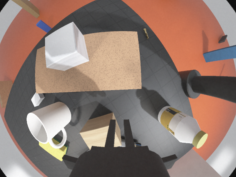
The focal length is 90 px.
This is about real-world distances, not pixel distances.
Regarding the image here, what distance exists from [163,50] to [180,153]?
418 millimetres

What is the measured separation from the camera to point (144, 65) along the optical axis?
0.672 feet

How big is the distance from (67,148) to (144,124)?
0.889 feet

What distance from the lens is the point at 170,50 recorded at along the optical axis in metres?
0.989

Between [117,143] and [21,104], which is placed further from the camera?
[21,104]

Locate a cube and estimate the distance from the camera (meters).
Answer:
[65,48], 0.080 meters

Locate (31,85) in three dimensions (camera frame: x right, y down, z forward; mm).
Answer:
(-300, -12, 201)

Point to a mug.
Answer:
[50,123]

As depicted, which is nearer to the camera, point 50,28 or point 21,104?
point 21,104

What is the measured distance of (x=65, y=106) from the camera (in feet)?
0.669

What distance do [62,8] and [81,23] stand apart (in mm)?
1711

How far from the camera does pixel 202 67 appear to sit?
1.017 metres

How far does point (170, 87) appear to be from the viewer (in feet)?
0.692

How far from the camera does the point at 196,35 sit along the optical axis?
38.06 inches

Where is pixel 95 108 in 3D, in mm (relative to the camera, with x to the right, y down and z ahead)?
(-57, 50, 211)

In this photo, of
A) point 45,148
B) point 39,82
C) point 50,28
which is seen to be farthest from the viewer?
point 50,28

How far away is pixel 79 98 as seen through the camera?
8.18 inches

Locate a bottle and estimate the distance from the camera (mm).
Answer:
(182, 126), 118 mm

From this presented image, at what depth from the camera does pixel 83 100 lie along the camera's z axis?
0.684 ft

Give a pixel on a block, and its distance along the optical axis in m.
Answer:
(99, 131), 0.147 m

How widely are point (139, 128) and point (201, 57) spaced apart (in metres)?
1.782

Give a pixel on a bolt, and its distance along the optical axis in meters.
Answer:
(146, 33), 0.192 meters

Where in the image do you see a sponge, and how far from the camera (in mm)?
(54, 151), 185 mm
